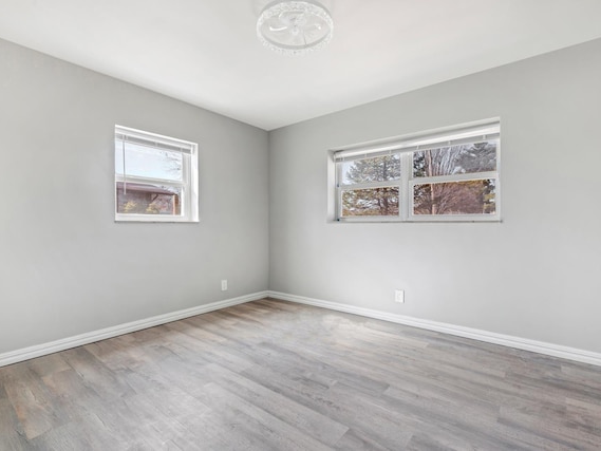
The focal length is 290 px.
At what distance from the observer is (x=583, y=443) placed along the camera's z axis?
4.64 feet

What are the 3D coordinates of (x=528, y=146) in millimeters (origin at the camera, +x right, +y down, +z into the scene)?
(1915, -665, 2461)

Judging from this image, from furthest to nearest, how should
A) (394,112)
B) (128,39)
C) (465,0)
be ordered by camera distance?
(394,112)
(128,39)
(465,0)

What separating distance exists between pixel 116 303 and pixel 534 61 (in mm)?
4256

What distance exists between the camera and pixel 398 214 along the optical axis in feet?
10.7

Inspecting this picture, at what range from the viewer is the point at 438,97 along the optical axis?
2868 mm

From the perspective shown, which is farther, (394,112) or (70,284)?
(394,112)

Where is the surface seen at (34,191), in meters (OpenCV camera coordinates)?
(-2.11, -0.27, 2.27)

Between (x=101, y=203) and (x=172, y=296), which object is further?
(x=172, y=296)

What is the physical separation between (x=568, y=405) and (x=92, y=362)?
3175 mm

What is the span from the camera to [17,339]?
7.20ft

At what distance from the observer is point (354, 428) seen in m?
1.50

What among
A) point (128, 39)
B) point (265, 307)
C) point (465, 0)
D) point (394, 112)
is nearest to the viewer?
point (465, 0)

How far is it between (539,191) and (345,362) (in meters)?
2.11

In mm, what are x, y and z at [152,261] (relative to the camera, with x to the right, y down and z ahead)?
(-1539, 374, 2995)

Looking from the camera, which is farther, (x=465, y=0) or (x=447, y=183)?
(x=447, y=183)

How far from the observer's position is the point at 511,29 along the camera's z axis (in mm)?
2091

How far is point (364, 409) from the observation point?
5.43 ft

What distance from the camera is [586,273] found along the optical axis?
7.39ft

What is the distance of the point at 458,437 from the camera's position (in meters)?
1.43

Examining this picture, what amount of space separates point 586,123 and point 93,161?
13.4ft

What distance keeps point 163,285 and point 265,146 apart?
238 centimetres

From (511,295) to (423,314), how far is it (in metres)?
0.78
